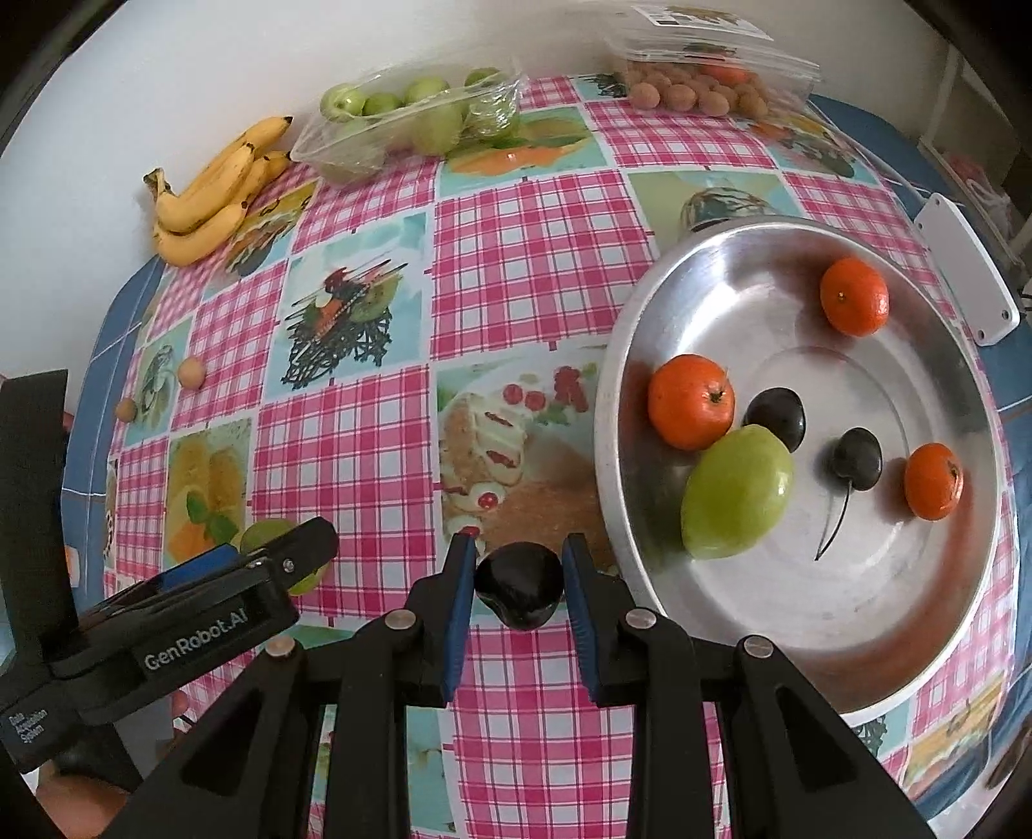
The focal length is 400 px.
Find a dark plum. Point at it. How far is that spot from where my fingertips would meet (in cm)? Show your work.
Where the fingertips would meet: pixel (517, 552), depth: about 12.9 cm
Dark plum: pixel (517, 578), depth: about 11.3 cm
Ahead = object depth - fingertip depth = 11.3 - 12.9 = -1.6 cm
Right of the fingertips: about 0.0 cm
Down from the fingertips: about 0.4 cm
Total distance = sqrt(ahead^2 + right^2 + down^2) = sqrt((-1.6)^2 + 0.0^2 + 0.4^2) = 1.6 cm
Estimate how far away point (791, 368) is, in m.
0.155
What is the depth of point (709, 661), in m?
0.068
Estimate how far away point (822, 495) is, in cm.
13.8
